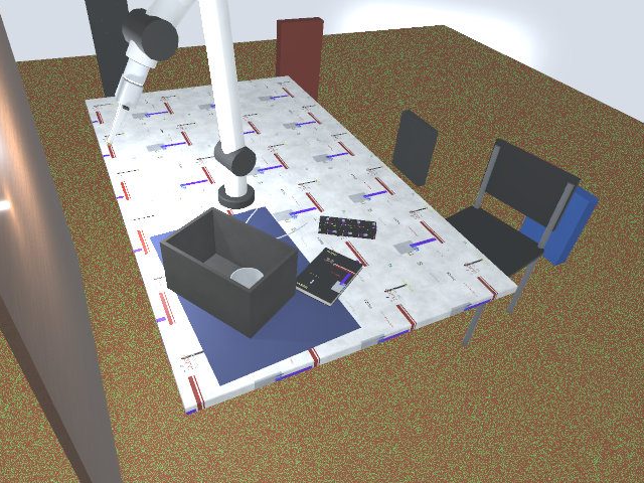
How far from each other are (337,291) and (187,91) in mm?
1487

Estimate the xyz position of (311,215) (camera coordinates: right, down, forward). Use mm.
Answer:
(-38, -88, 1683)

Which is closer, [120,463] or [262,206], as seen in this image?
[262,206]

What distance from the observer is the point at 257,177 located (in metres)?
1.838

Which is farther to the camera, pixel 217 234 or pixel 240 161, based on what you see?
pixel 240 161

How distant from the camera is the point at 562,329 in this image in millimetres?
2588

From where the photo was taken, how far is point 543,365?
2395 millimetres

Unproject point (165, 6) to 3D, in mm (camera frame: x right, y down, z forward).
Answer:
(-377, -564, 1168)

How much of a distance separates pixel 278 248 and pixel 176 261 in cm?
26.7

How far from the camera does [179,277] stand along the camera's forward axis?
129.7 cm

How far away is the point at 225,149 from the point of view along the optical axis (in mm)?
1555

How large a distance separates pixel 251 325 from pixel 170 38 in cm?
73.4

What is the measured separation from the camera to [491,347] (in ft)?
8.047

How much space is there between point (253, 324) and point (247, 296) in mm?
107

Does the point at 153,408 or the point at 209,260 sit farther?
the point at 153,408

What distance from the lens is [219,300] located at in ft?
4.079

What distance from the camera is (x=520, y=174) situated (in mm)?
2304
